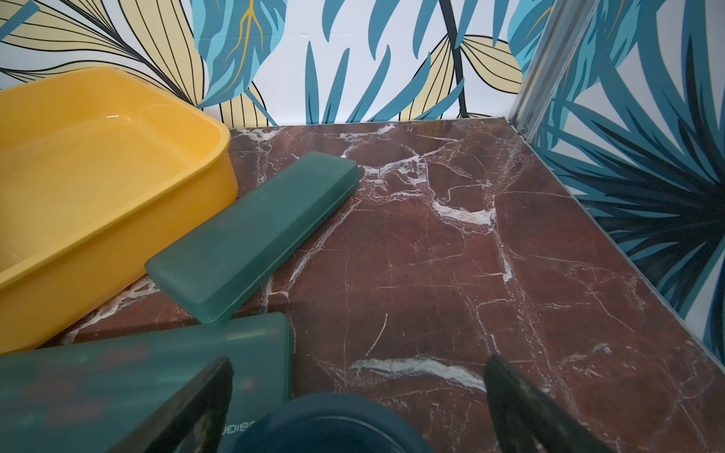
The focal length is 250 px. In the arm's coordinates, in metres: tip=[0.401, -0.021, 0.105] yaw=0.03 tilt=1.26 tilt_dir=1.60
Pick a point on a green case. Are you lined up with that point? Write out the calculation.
Green case: at (215, 266)
Where the gripper would land if lowered straight down: (357, 385)
Error right in the image ≈ -0.097 m
Error up in the image ≈ 0.070 m
Image right, in the arm's axes = (cos(yaw), sin(yaw)) = (cos(0.03), sin(0.03)) = (1.000, 0.030)
Image up, in the arm's axes = (-sin(yaw), cos(yaw)) = (-0.030, 1.000)
Move = error right × image right + error up × image up = -0.097 × (1.000, 0.030) + 0.070 × (-0.030, 1.000) = (-0.099, 0.067) m
New position = tip + move = (0.401, -0.021) + (-0.099, 0.067) = (0.302, 0.046) m
Distance to move = √((-0.099)² + 0.067²) = 0.120 m
Lined up (within 0.02 m)? 0.120 ≥ 0.02, so no
